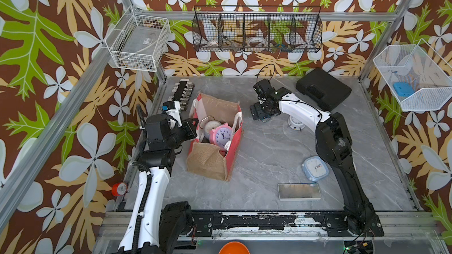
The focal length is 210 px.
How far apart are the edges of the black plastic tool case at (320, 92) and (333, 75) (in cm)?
13.7
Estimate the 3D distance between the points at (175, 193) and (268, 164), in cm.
39.1
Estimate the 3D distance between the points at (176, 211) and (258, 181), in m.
0.338
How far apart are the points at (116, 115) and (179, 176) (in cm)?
35.7
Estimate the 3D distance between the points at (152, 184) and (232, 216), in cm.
41.2
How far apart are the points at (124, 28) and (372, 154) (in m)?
1.185
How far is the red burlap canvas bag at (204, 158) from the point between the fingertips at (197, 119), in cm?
14.5
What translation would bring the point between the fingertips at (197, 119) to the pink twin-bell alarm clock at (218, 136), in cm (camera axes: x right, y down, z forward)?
7.1, 7.4, 5.6
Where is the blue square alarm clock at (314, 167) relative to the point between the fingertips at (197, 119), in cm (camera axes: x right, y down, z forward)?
46.3, 20.5, 6.4
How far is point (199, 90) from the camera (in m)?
1.166
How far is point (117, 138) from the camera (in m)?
0.848
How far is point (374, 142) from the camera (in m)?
0.968
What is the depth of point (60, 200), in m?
0.585
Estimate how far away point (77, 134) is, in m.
0.645
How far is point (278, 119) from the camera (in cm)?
103.5
